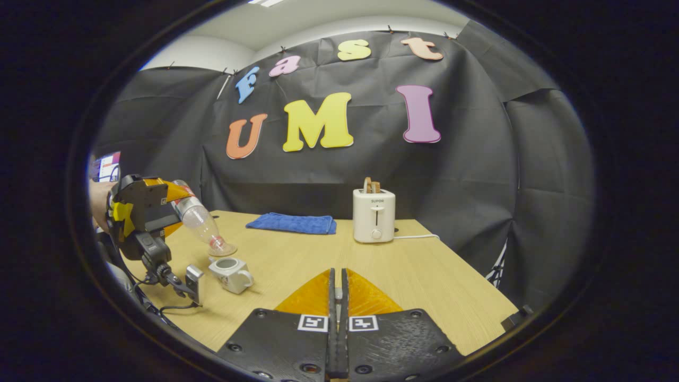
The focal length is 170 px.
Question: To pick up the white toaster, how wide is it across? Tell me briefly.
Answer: About 12.3 cm.

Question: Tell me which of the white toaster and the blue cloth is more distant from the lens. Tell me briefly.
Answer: The blue cloth, by depth.

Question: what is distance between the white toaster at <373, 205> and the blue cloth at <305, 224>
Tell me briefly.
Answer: Looks like 30.6 cm.

